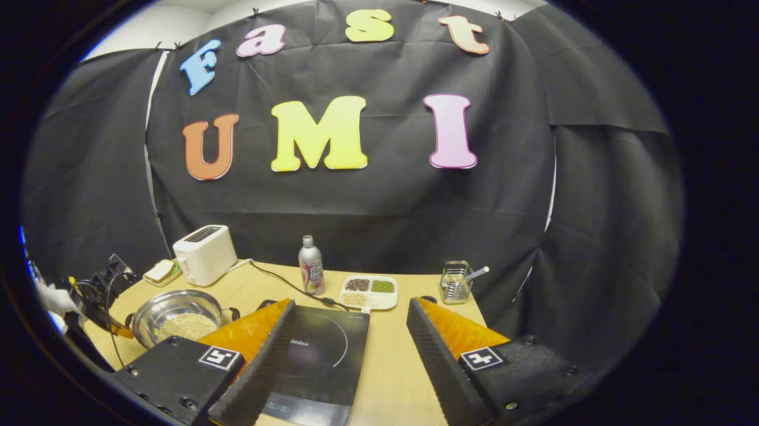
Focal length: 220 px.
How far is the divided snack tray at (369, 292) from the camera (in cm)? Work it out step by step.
Actual span: about 16.8 cm
Opposite edges: (339, 293), (398, 293)
Span in the image = 398 - 339 = 59 px
Depth = focal length * actual span / span in the image = 220 * 16.8 / 59 = 62.6 cm
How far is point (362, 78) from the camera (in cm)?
65.0
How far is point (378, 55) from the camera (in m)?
0.615
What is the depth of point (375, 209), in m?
0.754
